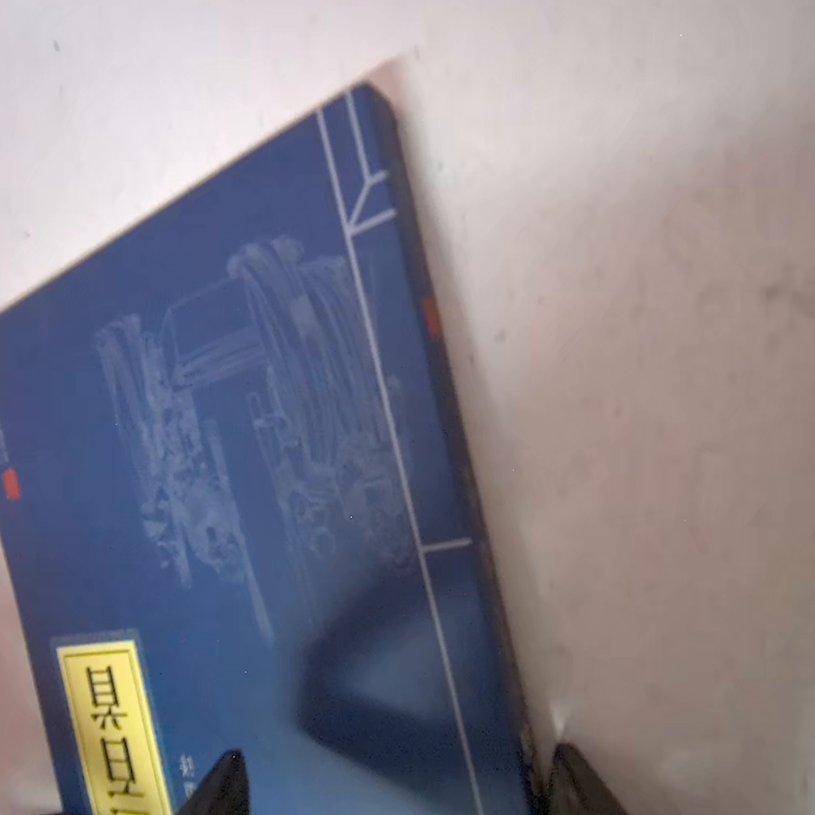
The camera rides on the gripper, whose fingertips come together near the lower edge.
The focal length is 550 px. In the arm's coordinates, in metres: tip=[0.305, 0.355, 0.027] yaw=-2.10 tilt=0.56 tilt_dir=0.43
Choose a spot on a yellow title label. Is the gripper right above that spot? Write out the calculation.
Yellow title label: at (104, 683)
Spot straight below the gripper: (428, 752)
Offset right in the image ≈ -0.089 m
Offset up in the image ≈ -0.009 m (measured in the arm's xy plane; from this camera angle, the point appears above the landing spot)
Image right, in the arm's axes = (cos(yaw), sin(yaw)) = (cos(-2.10), sin(-2.10)) = (-0.505, -0.863)
Image up, in the arm's axes = (-sin(yaw), cos(yaw)) = (0.863, -0.505)
Move = offset right × image right + offset up × image up = -0.089 × (-0.505, -0.863) + (-0.009) × (0.863, -0.505) = (0.037, 0.081) m
Goal = tip + move = (0.305, 0.355) + (0.037, 0.081) = (0.342, 0.436) m
Distance to move = √(0.037² + 0.081²) = 0.089 m
Lined up (within 0.02 m)? 0.089 ≥ 0.02, so no
